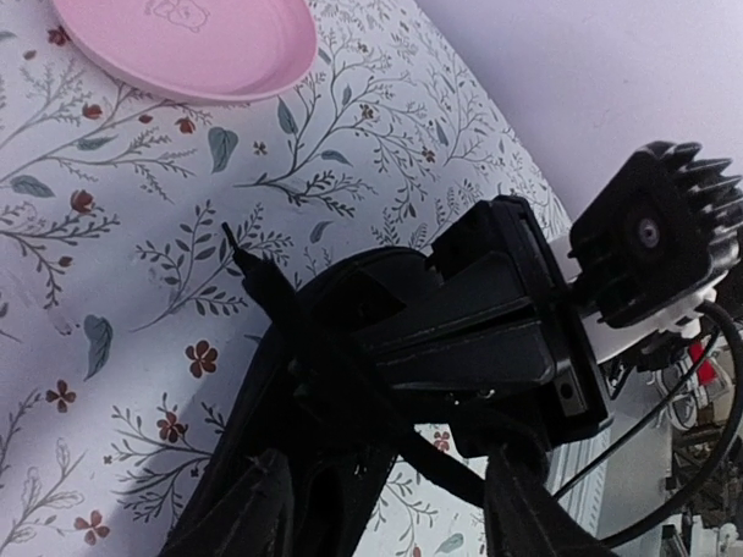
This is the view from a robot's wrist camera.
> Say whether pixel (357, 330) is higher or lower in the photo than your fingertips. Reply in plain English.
Pixel (357, 330) is higher in the photo.
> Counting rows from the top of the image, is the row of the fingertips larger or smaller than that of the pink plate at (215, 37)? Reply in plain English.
The row number is larger for the fingertips.
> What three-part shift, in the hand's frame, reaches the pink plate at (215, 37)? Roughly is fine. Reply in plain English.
Estimate: 117 mm to the left, 119 mm up and 217 mm forward.
